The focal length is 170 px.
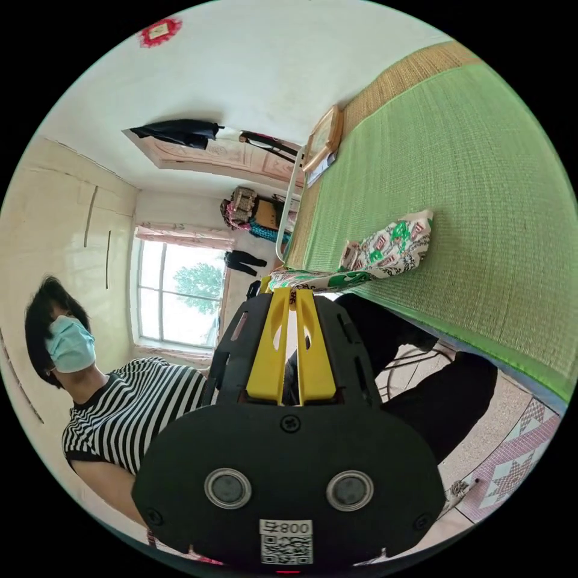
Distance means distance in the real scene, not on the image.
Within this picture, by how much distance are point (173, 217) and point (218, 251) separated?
126.5 centimetres

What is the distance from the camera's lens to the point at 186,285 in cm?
352.5

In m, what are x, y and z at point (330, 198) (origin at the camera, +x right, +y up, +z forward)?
(0.226, 0.487, 0.756)

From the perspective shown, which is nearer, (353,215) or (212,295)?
(353,215)

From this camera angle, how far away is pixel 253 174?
2.164m

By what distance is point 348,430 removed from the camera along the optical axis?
1.66 inches

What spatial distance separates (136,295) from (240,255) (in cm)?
281.3

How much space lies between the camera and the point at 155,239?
9.491ft

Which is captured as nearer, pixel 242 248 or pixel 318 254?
pixel 318 254

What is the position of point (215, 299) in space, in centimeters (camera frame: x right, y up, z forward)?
(-163.3, -10.2, 376.7)

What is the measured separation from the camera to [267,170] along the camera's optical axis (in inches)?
78.77

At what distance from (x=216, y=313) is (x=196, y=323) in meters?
0.575

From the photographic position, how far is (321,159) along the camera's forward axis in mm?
842

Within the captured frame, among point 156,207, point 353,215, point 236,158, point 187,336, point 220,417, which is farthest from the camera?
point 187,336

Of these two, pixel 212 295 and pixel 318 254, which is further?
pixel 212 295

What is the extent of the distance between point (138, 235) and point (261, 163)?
3.036 meters

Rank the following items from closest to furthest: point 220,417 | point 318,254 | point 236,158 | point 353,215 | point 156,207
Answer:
point 220,417
point 353,215
point 318,254
point 236,158
point 156,207

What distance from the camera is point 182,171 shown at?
1.948 m

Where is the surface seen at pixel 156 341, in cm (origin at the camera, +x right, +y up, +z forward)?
(-332.4, -118.0, 350.0)

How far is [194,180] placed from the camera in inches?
89.77

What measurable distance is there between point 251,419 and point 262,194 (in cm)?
319.6

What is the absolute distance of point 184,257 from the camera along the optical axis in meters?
3.363

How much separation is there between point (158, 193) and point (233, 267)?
244.7 cm
